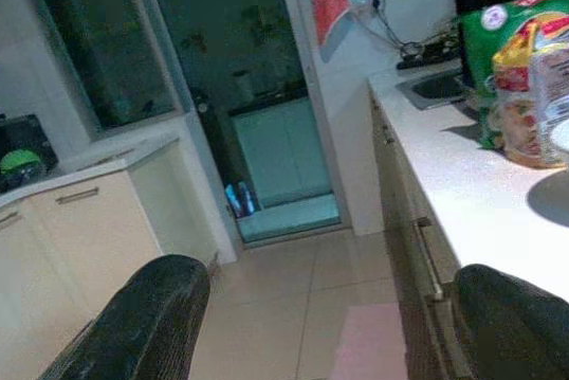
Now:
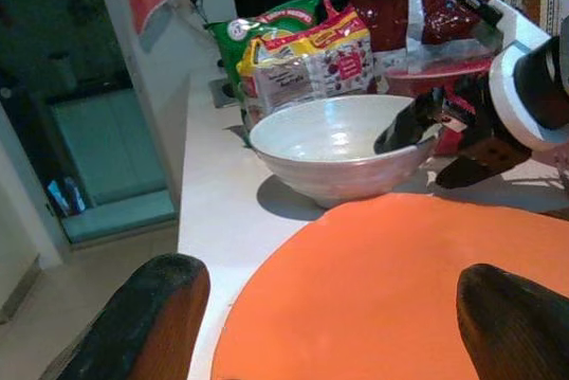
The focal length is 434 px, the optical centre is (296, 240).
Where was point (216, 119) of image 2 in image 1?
[424, 121]
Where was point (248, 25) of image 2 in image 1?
[506, 12]
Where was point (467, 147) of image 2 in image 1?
out of view
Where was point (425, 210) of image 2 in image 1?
out of view
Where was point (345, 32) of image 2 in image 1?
out of view
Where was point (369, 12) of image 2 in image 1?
out of view
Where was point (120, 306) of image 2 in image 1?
on the gripper
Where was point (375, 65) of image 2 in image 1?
out of view
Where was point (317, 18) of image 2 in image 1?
out of view
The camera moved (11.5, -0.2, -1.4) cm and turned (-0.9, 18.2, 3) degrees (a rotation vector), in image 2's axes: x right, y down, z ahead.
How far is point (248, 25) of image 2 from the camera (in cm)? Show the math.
Same point in image 1: (506, 12)
Lens distortion: small
Corrected for the turn = (506, 12) rotated by (0.9, -18.2, -3) degrees = (344, 18)
Disparity in x = 344 - 248 = 96 px
Pixels from centre = 344 - 296 = 48 px
Depth = (focal length * move right - pixels from centre * move ahead) / disparity = (434 * 11.5 - 48 * (-1.4)) / 96 = (4991 - (-67.2)) / 96 = 5058.2 / 96 = 52.7 cm
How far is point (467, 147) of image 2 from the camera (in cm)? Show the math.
Same point in image 1: out of view, so can't triangulate
Estimated depth ≈ 26.6 cm
